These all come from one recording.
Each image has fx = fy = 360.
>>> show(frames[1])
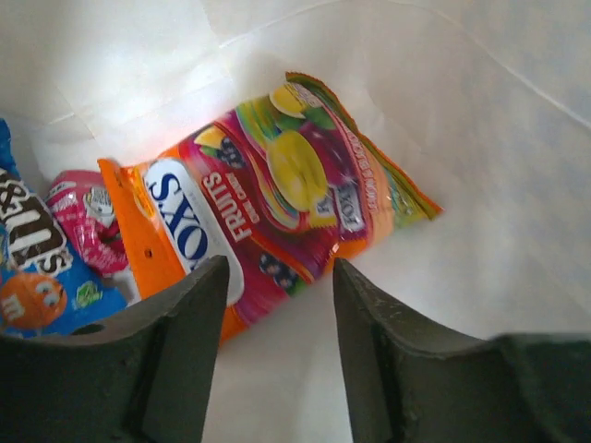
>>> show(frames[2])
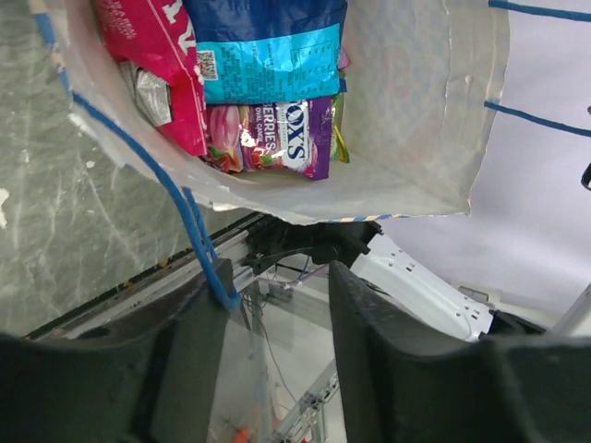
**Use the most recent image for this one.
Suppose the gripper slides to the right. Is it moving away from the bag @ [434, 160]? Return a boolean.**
false

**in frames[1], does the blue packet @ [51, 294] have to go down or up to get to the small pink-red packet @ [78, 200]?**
up

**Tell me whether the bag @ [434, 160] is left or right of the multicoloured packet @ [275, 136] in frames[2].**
right

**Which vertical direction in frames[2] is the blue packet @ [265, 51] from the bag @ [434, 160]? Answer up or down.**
up

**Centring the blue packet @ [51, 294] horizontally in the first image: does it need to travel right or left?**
right

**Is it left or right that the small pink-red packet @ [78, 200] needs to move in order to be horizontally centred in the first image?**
right

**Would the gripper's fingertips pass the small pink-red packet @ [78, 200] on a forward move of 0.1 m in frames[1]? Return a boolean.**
true

